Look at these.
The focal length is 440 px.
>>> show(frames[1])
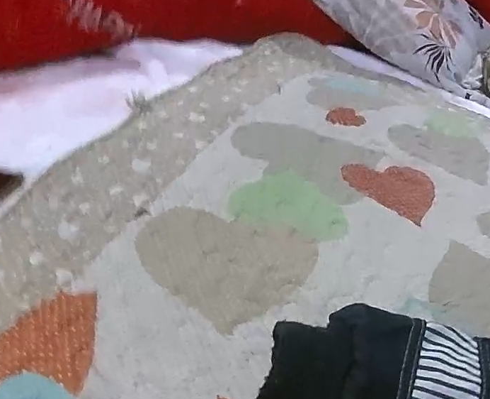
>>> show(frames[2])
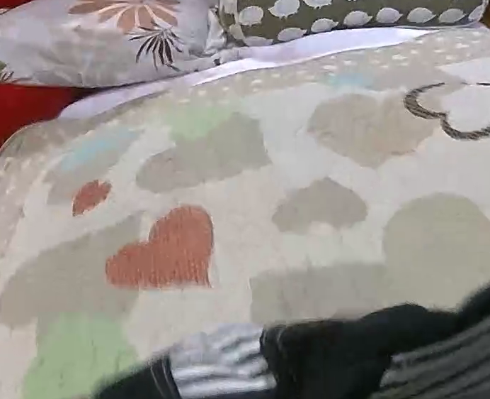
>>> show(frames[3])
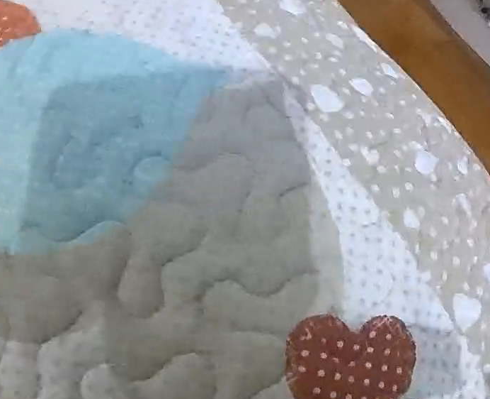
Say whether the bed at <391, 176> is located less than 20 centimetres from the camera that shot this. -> yes
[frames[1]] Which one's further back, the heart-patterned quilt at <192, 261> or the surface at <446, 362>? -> heart-patterned quilt at <192, 261>
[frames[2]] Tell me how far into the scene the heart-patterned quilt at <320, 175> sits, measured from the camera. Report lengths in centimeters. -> 35.6
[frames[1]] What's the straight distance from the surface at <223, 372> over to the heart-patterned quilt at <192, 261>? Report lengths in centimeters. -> 9.0
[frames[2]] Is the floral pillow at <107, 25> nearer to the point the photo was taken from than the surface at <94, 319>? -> no
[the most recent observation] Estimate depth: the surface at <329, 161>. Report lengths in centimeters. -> 15.4
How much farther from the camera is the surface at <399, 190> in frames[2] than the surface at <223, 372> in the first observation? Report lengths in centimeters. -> 9.5
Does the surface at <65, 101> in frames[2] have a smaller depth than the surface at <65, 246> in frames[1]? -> no
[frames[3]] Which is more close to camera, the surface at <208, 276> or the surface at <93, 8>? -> surface at <208, 276>
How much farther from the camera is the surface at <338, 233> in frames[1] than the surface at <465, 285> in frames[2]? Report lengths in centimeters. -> 9.0
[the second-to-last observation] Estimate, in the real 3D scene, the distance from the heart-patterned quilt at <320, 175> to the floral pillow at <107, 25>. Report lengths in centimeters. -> 41.7
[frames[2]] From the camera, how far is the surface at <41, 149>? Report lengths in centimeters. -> 53.7
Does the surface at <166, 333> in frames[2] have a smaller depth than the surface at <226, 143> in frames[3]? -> no
